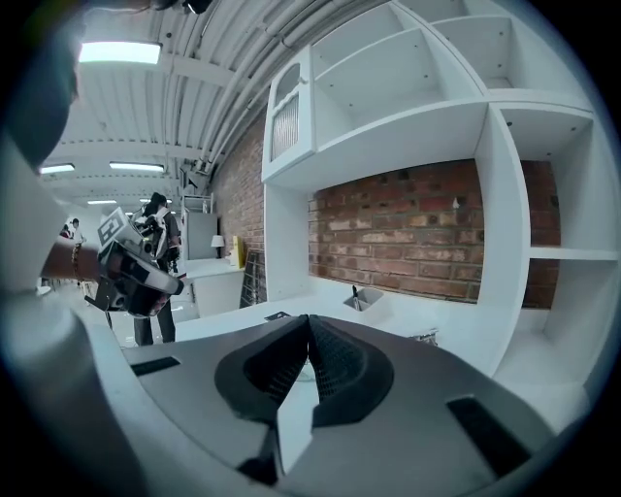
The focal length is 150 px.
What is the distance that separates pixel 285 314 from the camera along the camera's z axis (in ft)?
1.560

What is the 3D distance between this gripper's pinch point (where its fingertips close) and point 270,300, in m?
0.550

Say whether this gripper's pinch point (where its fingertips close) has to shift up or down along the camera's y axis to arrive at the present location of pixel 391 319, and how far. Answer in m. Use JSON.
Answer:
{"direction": "down", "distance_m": 0.183}

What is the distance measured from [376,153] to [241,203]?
1.602 meters

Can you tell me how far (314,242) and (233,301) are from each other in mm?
1019

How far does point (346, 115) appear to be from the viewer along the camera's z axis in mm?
493

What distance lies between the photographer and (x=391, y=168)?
1.404 ft

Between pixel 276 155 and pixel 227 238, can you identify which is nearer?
pixel 276 155

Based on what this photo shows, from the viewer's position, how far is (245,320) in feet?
1.427

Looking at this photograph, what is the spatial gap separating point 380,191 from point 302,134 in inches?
14.54

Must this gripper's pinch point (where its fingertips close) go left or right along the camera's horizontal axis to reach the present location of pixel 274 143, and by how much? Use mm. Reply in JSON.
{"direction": "left", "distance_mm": 139}

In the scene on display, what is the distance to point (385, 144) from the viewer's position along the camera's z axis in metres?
0.304

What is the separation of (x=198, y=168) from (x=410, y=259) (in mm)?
3742

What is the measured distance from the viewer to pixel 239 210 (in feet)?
5.357

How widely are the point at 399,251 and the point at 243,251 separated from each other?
142.0 centimetres

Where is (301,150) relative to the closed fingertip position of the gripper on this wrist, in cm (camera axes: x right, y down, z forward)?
(-1.9, -33.0, 27.9)

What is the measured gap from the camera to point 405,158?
14.04 inches

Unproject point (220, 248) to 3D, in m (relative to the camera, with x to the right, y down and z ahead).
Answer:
(-1.520, 0.058, 2.264)

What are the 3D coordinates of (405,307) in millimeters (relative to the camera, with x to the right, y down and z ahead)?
(303, 197, 401)

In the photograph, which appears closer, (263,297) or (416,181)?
(416,181)

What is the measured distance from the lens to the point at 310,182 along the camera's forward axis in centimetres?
59.6

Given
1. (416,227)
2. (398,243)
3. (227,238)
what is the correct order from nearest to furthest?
(416,227), (398,243), (227,238)

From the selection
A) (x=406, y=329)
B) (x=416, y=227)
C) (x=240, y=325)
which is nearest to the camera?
(x=406, y=329)

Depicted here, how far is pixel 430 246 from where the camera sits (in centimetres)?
42.8

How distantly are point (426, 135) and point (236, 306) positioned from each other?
1.633 meters

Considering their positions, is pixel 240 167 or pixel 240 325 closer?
pixel 240 325

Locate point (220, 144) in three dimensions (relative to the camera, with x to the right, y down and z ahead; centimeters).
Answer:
(-142.1, -161.2, 183.9)
